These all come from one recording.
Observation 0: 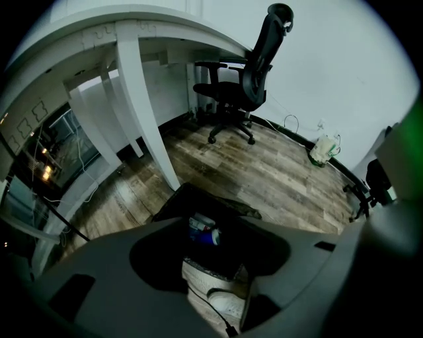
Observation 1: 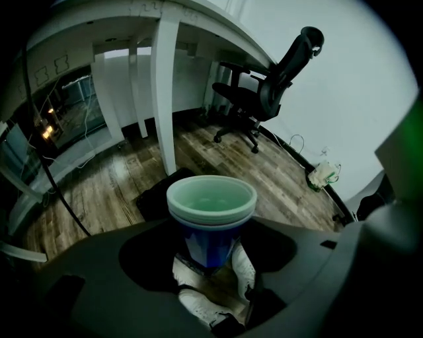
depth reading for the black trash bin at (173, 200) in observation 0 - 29.1 centimeters
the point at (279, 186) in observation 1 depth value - 75.9 centimeters
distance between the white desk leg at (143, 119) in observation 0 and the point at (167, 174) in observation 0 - 27.3 centimeters
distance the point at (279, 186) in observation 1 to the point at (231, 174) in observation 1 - 45.3 centimeters
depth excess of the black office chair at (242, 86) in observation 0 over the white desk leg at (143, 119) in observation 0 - 28.5 centimeters
